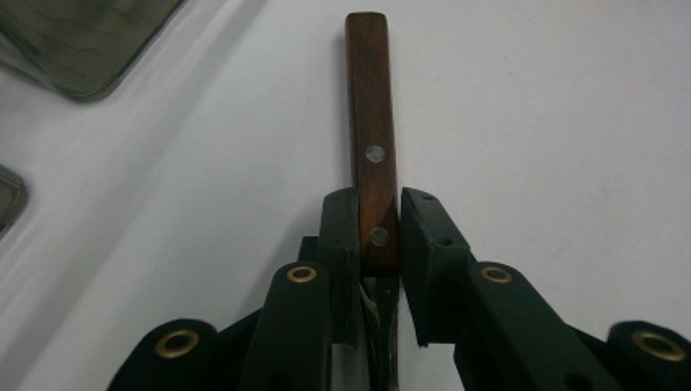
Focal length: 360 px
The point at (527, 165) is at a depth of 0.130 m.
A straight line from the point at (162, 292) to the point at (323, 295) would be 0.066 m long.
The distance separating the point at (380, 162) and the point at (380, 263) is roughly 0.027 m.
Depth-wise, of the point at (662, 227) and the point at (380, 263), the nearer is the point at (380, 263).
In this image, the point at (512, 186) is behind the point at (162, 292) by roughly 0.022 m.
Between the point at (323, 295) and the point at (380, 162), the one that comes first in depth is the point at (323, 295).
